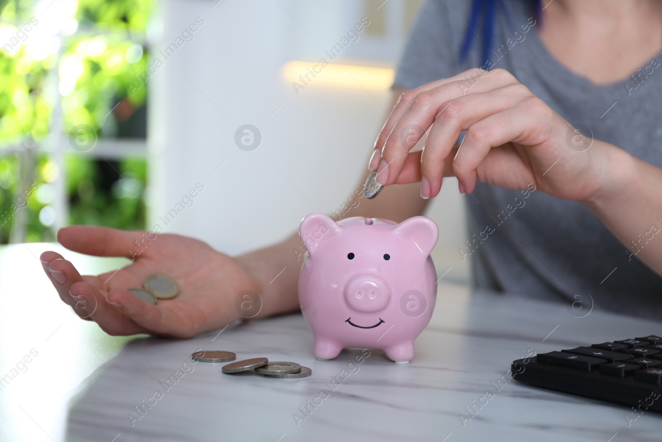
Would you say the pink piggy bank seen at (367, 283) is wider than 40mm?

yes

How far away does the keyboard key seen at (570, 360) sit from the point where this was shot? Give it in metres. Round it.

The depth is 0.51m.

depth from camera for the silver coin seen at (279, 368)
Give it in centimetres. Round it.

That's 53cm.

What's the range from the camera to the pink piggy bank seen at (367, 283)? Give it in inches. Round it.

It's 21in away.

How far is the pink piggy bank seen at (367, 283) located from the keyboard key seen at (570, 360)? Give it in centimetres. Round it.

That's roughly 13cm.

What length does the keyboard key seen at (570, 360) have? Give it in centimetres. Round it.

That's around 4cm.

